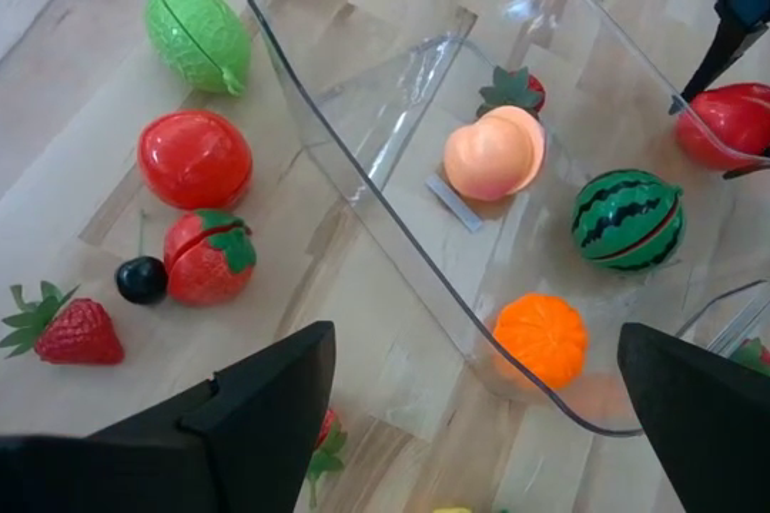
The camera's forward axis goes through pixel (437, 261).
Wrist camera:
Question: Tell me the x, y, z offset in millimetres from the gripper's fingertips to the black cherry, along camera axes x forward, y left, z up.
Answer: 116, 157, 10

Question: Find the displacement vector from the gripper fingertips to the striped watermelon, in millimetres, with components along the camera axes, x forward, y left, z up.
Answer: 137, -92, 42

